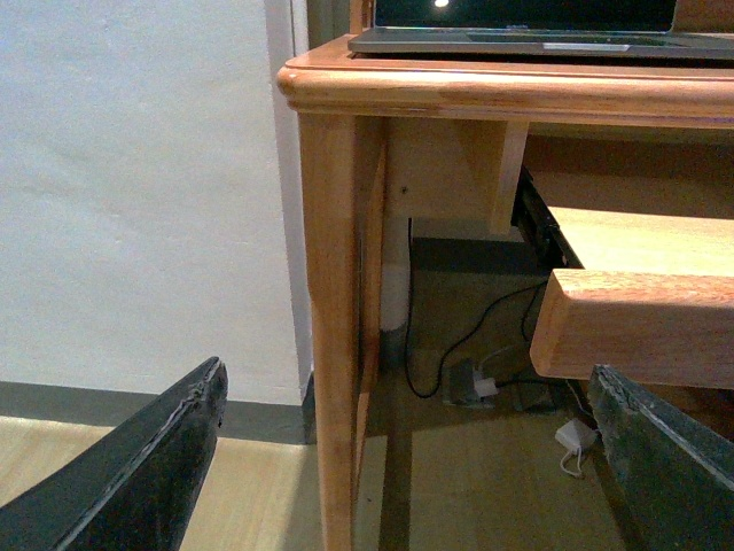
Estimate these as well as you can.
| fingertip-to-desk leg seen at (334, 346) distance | 0.297 metres |
